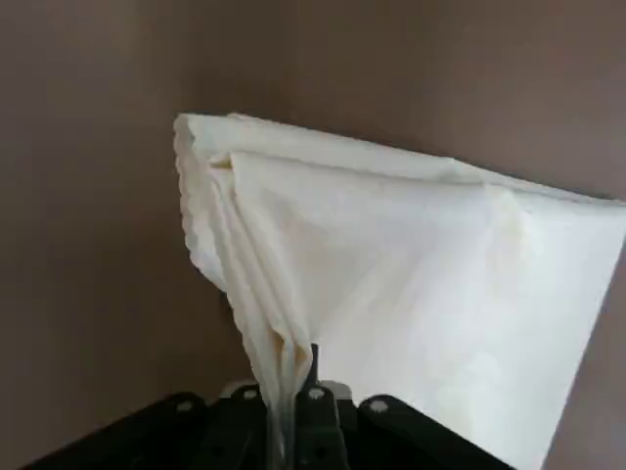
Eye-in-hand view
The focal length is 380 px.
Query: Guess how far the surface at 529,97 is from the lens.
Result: The range from the camera to the surface at 529,97 is 247 mm.
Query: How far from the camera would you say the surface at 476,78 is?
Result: The surface at 476,78 appears at a camera distance of 229 mm.
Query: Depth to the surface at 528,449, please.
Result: The z-distance from the camera to the surface at 528,449 is 301 mm.
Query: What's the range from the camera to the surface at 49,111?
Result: The surface at 49,111 appears at a camera distance of 156 mm.
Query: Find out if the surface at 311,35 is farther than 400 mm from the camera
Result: Nope.
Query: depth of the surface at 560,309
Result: Along the camera's viewing axis, the surface at 560,309 is 288 mm out.
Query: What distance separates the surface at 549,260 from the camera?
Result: Along the camera's viewing axis, the surface at 549,260 is 268 mm out.
